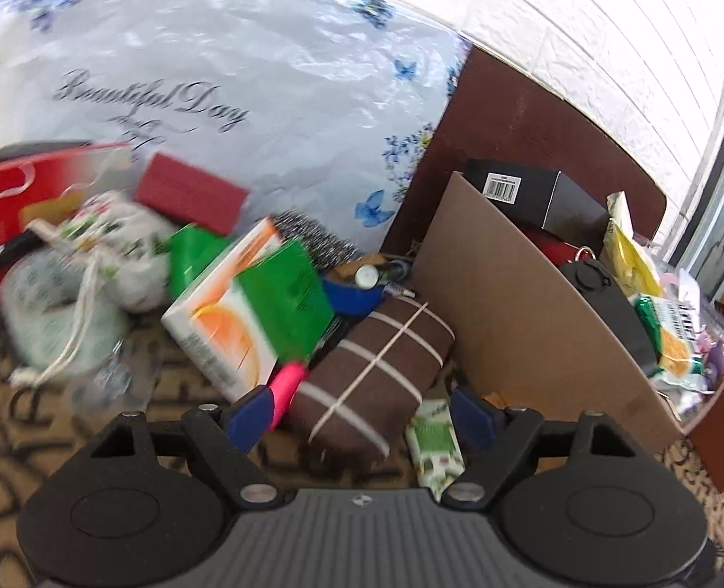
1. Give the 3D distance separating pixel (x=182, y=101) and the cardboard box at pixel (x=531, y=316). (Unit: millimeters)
The distance is about 292 mm.
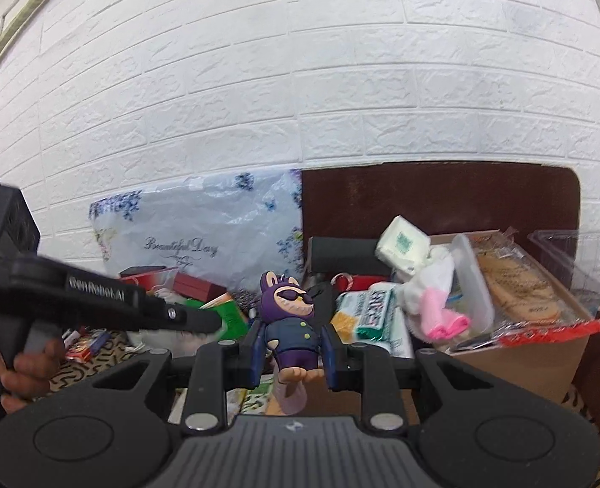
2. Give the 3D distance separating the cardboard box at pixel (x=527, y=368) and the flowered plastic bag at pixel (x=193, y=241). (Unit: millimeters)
The distance is about 539 mm.
